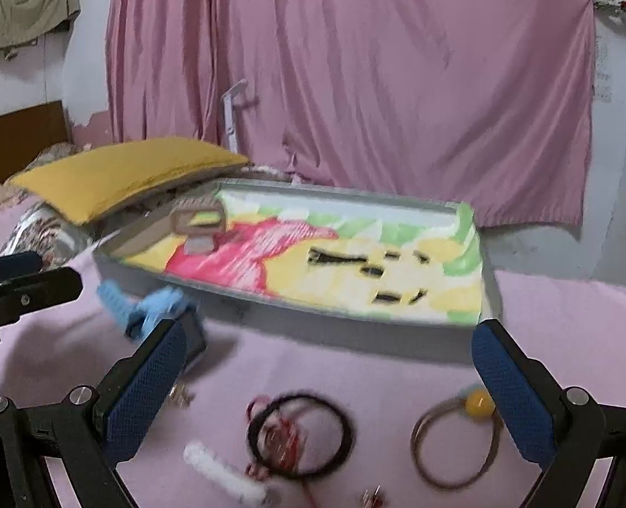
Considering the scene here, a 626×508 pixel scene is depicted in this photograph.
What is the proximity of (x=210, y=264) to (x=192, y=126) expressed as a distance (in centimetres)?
146.5

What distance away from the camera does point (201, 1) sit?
119.6 cm

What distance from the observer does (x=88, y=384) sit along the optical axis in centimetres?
18.9

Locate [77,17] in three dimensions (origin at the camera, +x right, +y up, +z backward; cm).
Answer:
(-175.3, 165.3, -156.1)

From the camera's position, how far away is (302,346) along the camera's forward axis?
0.24 meters

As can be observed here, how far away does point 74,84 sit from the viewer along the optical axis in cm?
180.7

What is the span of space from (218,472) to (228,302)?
0.394 ft

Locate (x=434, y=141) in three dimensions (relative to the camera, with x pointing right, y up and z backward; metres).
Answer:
(0.469, 0.432, -1.203)

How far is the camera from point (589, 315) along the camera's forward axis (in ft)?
0.79

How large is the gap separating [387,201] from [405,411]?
11.65 inches

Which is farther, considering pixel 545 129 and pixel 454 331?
pixel 545 129

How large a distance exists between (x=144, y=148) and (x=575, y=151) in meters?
1.49

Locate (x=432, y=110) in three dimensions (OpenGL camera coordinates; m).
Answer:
(0.452, 0.542, -1.152)

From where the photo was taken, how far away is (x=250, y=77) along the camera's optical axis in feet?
4.47

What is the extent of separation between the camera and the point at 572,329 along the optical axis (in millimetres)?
229

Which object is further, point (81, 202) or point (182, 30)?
point (182, 30)

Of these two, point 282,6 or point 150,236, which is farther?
point 282,6

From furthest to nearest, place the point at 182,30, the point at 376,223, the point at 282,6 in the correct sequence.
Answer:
the point at 182,30, the point at 282,6, the point at 376,223

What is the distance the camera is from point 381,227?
412 millimetres

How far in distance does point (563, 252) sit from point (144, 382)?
1.60 meters

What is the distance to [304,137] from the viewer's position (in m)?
1.41

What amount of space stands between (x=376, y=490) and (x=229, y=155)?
0.96m

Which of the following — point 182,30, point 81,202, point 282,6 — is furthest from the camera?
point 182,30
